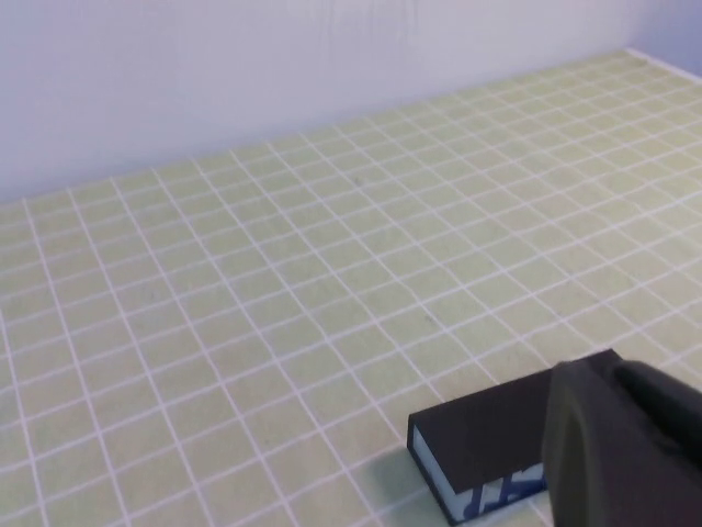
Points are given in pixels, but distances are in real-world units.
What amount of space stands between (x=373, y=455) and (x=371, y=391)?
0.057 meters

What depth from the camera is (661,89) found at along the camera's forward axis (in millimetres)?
898

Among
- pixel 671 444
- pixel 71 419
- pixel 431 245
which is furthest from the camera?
pixel 431 245

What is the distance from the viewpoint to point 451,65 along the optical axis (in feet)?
2.940

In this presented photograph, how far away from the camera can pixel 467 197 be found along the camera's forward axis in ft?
2.338

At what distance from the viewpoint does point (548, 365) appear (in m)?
0.522

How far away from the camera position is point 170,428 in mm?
492

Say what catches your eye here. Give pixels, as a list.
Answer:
- glasses case (483, 438)

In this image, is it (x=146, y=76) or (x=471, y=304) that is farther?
(x=146, y=76)

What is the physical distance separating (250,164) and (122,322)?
0.280 metres

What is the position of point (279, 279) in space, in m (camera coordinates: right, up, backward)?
(-0.064, -0.006, -0.620)

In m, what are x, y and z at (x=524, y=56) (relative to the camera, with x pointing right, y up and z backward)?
(0.251, 0.307, -0.943)

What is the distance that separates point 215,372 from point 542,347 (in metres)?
0.264

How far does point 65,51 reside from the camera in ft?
2.192

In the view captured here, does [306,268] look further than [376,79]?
No

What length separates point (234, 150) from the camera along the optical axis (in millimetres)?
817

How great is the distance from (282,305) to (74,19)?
0.354m

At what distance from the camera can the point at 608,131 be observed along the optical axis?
0.813 m
